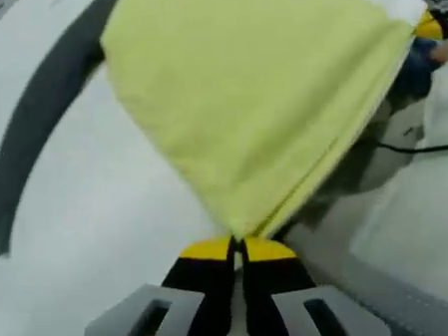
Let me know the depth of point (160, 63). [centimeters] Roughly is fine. Approx. 17cm.
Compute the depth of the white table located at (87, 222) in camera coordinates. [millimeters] Approx. 144mm.
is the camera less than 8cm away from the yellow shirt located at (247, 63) No.
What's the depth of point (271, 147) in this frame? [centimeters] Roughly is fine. Approx. 13cm.
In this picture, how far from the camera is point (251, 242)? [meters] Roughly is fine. Approx. 0.11m.
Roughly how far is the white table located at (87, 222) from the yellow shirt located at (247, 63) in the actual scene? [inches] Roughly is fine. Approx. 7in.
